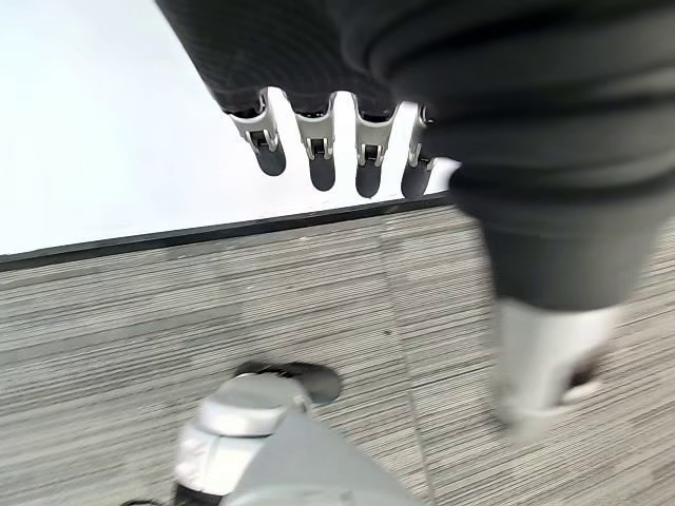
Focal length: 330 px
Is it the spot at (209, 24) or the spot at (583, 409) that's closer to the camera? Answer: The spot at (209, 24).
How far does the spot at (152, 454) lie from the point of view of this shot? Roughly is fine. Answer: ~50 centimeters.
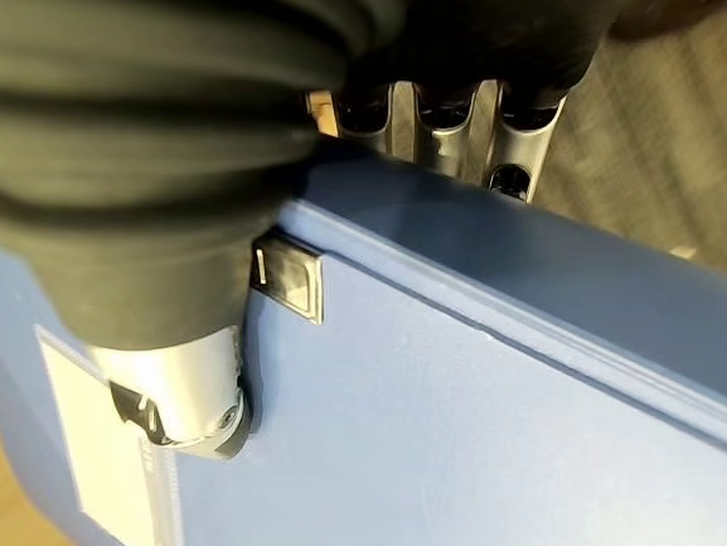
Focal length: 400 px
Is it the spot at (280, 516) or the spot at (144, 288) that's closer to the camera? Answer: The spot at (144, 288).
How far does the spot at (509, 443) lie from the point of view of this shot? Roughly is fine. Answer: ~7 centimeters.
